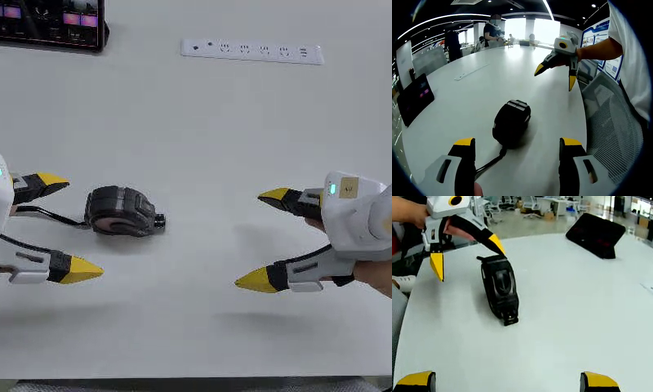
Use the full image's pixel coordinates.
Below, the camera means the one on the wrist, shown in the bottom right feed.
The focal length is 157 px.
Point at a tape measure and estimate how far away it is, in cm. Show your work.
Pixel: (500, 288)
Edge pixels: (493, 256), (509, 324)
Span in pixels = sqrt((509 - 493)**2 + (324 - 256)**2) = 70 px
Real span ~ 10.9 cm
Depth = focal length * real span / span in pixels = 157 * 10.9 / 70 = 24.4 cm
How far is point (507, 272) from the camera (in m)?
0.227
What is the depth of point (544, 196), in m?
4.518
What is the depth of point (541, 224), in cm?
358.2
